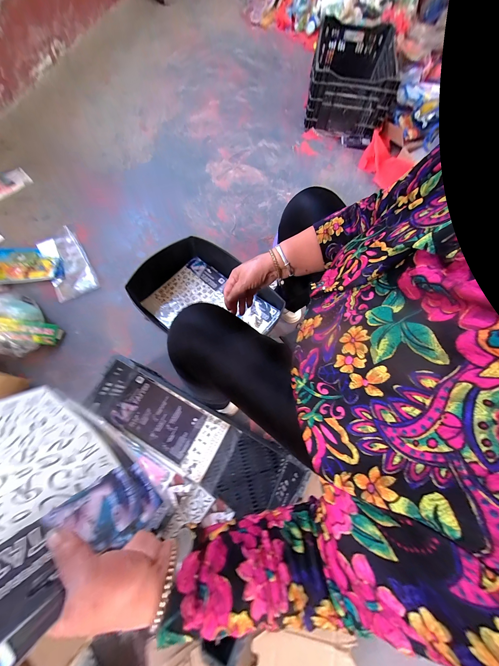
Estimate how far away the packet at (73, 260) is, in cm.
89.8
